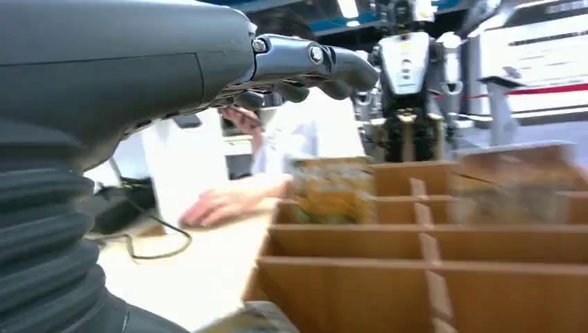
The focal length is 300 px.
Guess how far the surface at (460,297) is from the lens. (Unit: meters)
0.149m
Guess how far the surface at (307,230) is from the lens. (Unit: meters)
0.188m
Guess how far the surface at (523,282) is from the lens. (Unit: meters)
0.140m
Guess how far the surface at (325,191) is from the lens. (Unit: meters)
0.203m
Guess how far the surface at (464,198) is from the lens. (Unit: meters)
0.170m
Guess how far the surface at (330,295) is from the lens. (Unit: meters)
0.168m
